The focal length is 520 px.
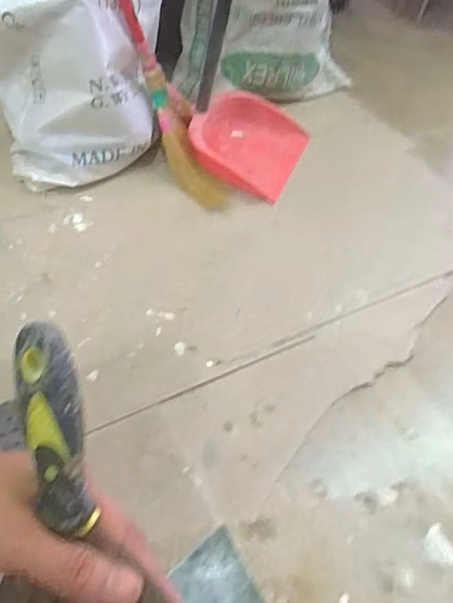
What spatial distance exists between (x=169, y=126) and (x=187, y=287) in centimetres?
39.5

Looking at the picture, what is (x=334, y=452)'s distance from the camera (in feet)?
2.70

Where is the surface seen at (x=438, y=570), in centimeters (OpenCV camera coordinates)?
(14.5, 18.9, 43.3)

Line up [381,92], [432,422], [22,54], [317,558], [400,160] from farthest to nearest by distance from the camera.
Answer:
[381,92] → [400,160] → [22,54] → [432,422] → [317,558]

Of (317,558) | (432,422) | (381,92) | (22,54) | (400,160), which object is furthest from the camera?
(381,92)

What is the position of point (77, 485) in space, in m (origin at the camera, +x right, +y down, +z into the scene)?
(-0.078, 0.093, 0.268)

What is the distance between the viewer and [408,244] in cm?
110.2

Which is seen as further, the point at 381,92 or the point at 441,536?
the point at 381,92

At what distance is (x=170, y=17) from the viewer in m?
1.24

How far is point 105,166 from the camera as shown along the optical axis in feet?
3.44

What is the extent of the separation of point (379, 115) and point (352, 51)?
0.29m

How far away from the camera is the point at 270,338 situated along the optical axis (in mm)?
917

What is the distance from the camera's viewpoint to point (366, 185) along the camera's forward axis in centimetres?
122.1

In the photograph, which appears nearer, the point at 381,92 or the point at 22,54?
the point at 22,54

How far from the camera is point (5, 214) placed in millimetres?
982

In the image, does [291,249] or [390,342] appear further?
[291,249]

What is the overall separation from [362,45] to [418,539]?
146.7 centimetres

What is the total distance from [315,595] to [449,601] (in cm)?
9.2

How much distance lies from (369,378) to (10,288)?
62.3 centimetres

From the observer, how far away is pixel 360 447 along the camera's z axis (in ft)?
2.73

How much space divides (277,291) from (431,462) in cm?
34.3

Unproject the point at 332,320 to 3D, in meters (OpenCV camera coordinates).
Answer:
(0.173, 0.027, 0.960)

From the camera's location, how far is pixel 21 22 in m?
0.87
